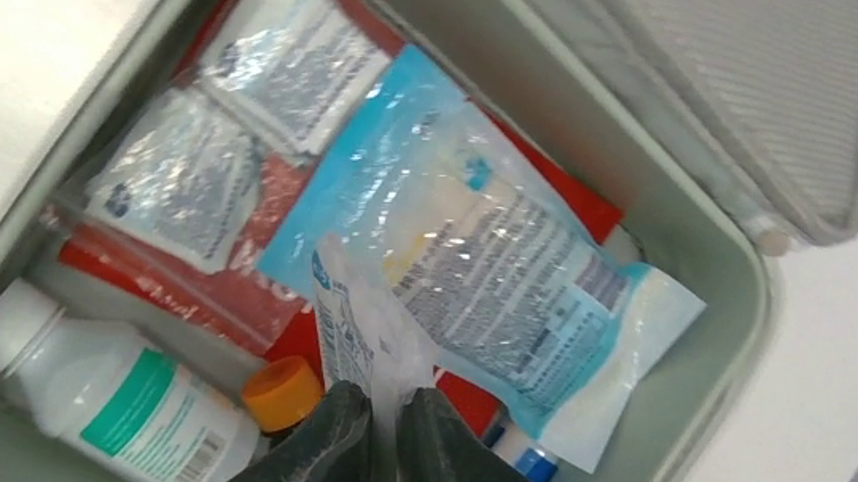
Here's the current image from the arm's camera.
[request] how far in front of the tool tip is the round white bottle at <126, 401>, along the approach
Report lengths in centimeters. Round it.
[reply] 4
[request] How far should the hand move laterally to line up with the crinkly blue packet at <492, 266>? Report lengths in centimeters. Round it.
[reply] 4 to the right
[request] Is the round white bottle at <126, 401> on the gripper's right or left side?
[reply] left
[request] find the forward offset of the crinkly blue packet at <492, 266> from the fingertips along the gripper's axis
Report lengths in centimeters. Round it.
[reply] 10
